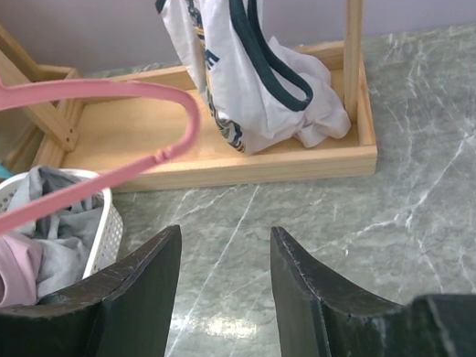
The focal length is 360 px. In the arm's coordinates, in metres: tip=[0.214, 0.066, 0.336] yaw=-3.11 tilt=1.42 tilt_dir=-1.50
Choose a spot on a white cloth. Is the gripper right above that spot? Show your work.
White cloth: pixel (262, 102)
Where the gripper would land: (304, 344)
Gap right in the picture ≈ -0.009 m
Gap up in the picture ≈ 0.232 m
Picture right, in the arm's axes = (cos(yaw), sin(yaw)) = (cos(-3.11), sin(-3.11)) = (-1.000, -0.032)
Picture up, in the arm's axes = (-sin(yaw), cos(yaw)) = (0.032, -1.000)
Move = gap right × picture right + gap up × picture up = -0.009 × (-1.000, -0.032) + 0.232 × (0.032, -1.000) = (0.016, -0.232) m
Goal = tip + move = (0.214, 0.066) + (0.016, -0.232) = (0.230, -0.166) m
Length of the move = √(0.016² + (-0.232)²) = 0.233 m
Lined up (within 0.02 m)? 0.233 ≥ 0.02, so no
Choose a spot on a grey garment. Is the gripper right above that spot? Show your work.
Grey garment: pixel (66, 232)
Where the gripper would land: (304, 344)
Gap right in the picture ≈ -0.323 m
Gap up in the picture ≈ 0.151 m
Picture right, in the arm's axes = (cos(yaw), sin(yaw)) = (cos(-3.11), sin(-3.11)) = (-1.000, -0.032)
Picture up, in the arm's axes = (-sin(yaw), cos(yaw)) = (0.032, -1.000)
Move = gap right × picture right + gap up × picture up = -0.323 × (-1.000, -0.032) + 0.151 × (0.032, -1.000) = (0.328, -0.141) m
Goal = tip + move = (0.214, 0.066) + (0.328, -0.141) = (0.542, -0.075) m
Length of the move = √(0.328² + (-0.141)²) = 0.357 m
Lined up (within 0.02 m)? 0.357 ≥ 0.02, so no
